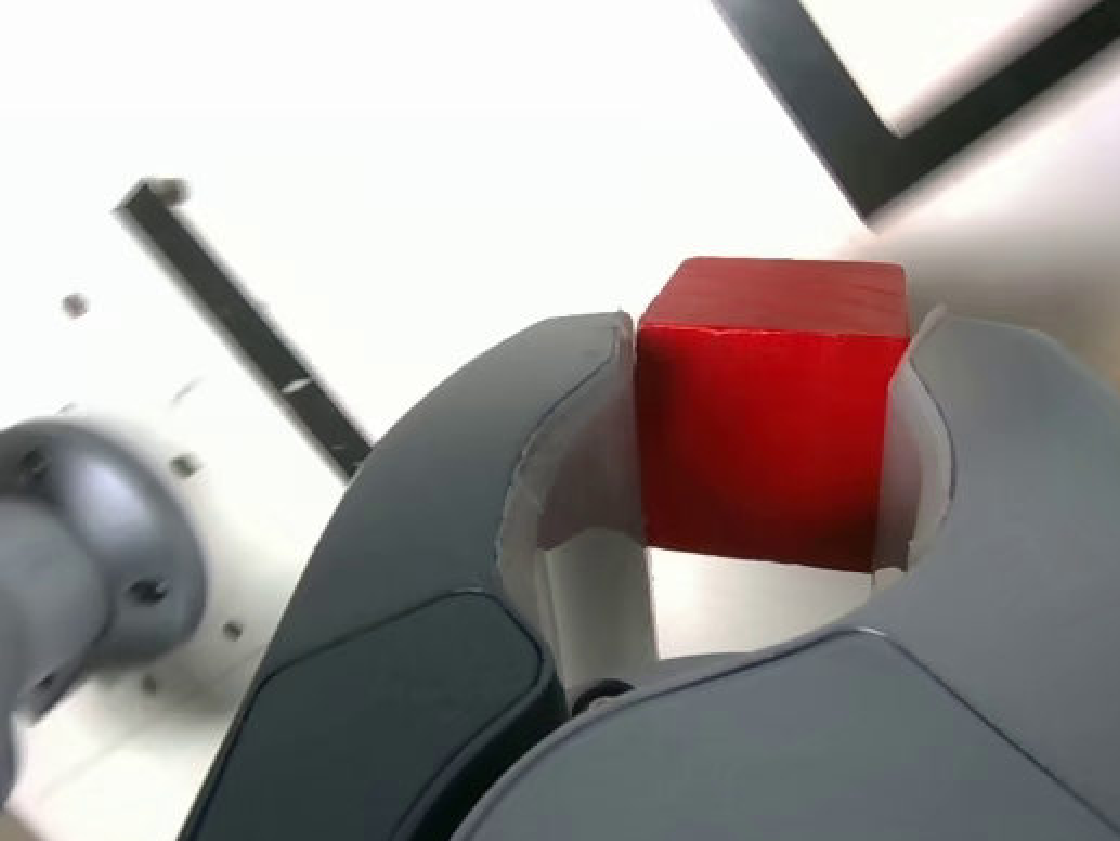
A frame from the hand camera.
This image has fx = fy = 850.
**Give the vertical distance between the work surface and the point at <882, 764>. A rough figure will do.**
192mm

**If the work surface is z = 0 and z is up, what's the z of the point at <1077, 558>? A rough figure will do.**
172mm

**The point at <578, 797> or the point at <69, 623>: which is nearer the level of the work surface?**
The point at <69, 623>

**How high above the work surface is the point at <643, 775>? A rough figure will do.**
195mm

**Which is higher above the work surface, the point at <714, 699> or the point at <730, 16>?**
The point at <714, 699>

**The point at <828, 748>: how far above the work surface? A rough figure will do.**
192mm

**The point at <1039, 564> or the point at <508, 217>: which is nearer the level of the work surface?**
The point at <508, 217>

